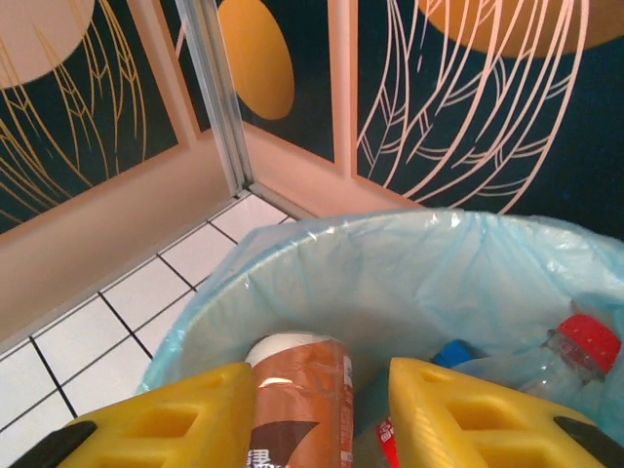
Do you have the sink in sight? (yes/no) no
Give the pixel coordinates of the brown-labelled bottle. [301, 409]
